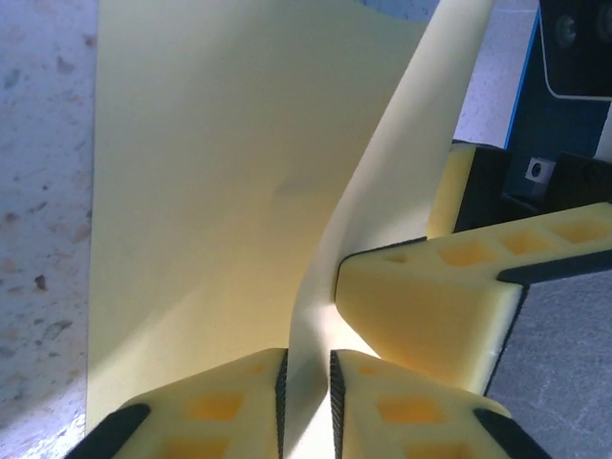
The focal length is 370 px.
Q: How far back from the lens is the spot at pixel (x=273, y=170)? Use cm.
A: The spot at pixel (x=273, y=170) sits about 12.7 centimetres away.
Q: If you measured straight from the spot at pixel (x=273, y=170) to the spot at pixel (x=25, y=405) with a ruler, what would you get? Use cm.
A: Around 9.0 centimetres, point to point.
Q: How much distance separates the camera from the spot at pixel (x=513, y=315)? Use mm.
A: About 67 millimetres from the camera.
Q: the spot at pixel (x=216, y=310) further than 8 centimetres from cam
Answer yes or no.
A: yes
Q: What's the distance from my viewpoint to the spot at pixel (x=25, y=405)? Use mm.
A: Approximately 80 millimetres.
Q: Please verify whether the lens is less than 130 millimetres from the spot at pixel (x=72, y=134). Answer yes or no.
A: yes
